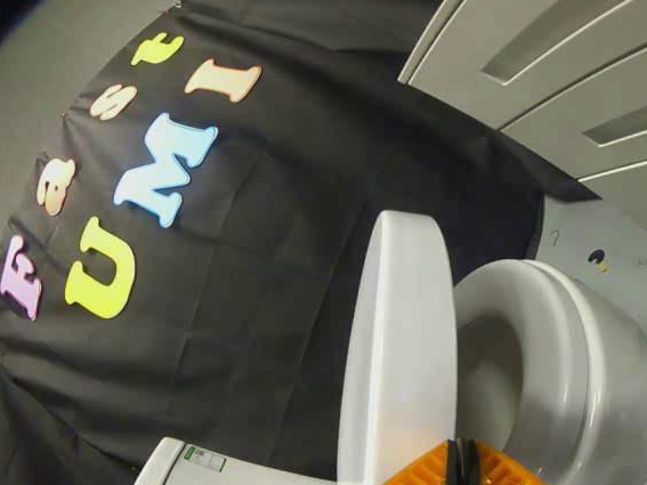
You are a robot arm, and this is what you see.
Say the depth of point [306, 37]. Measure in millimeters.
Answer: 1001 mm from the camera.
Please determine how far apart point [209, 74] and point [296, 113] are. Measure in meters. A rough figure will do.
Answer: Around 0.45 m, point to point.
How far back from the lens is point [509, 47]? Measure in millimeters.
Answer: Estimated at 224 mm.
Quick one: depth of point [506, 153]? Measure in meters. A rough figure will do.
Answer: About 1.01 m from the camera.
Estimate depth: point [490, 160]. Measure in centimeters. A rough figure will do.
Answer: Maybe 104 cm.
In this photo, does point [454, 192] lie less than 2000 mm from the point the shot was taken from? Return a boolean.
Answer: true
